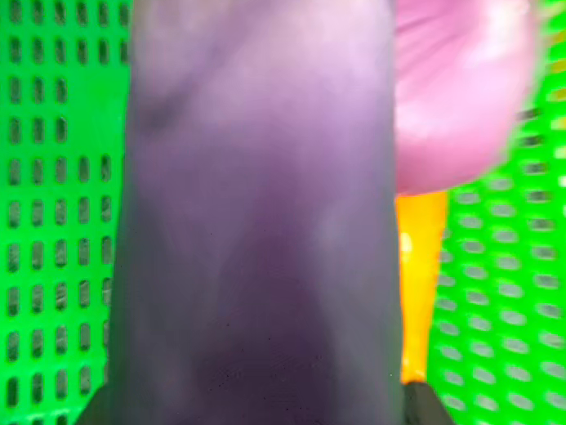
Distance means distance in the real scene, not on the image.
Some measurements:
Q: distance between pixel <302, 194> and pixel <105, 140>? -> ~12.1 centimetres
Please give distance of pixel <16, 342> from pixel <562, 417>. -> ~15.2 centimetres
Is pixel <119, 335> set back farther from the camera than pixel <118, 54>? -> no
which is nearer, pixel <302, 194> or pixel <562, 417> -> pixel <302, 194>
For this image, determine the depth of pixel <16, 342>. -> ~16.8 centimetres
how about pixel <105, 140>, is it farther than 20 centimetres from the camera -> no
depth from camera for pixel <378, 297> -> ~7.4 centimetres
